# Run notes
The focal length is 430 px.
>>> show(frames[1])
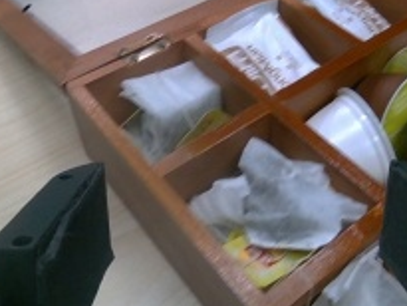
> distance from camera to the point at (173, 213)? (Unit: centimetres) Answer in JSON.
{"result_cm": 15.1}
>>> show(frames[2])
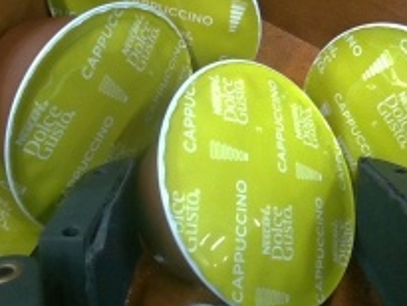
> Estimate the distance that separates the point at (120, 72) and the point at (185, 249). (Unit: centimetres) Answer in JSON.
{"result_cm": 4.0}
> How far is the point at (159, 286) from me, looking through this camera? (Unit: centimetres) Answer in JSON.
{"result_cm": 11.3}
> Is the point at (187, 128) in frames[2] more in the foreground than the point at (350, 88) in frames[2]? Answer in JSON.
{"result": true}
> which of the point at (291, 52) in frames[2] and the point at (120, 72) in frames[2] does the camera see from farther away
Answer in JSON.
{"result": "point at (291, 52) in frames[2]"}
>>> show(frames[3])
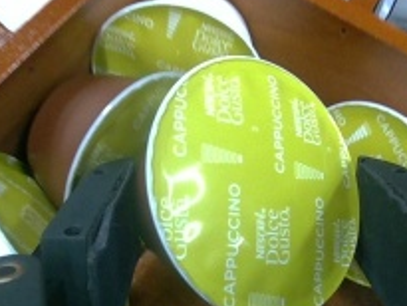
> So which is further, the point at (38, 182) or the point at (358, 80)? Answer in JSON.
{"result": "point at (358, 80)"}
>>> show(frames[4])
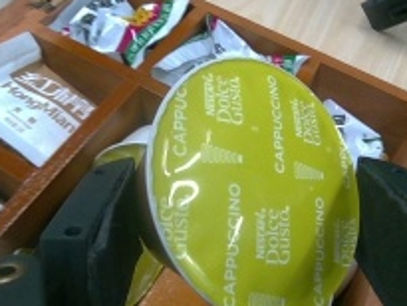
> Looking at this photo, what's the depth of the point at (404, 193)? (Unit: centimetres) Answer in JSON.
{"result_cm": 8.2}
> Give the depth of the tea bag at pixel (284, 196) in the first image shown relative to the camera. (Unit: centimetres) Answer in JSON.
{"result_cm": 15.9}
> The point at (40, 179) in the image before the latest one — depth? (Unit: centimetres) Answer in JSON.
{"result_cm": 11.0}
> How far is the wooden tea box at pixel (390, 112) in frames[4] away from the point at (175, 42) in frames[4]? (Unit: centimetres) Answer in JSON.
{"result_cm": 10.9}
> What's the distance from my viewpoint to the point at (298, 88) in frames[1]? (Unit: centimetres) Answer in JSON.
{"result_cm": 19.2}
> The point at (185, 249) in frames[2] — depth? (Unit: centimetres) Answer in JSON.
{"result_cm": 7.1}
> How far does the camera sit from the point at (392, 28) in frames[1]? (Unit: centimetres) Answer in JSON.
{"result_cm": 22.2}
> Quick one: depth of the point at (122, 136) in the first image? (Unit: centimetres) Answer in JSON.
{"result_cm": 17.2}
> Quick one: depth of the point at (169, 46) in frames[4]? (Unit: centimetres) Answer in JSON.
{"result_cm": 20.7}
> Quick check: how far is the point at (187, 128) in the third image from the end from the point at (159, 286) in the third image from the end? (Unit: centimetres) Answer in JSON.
{"result_cm": 5.4}
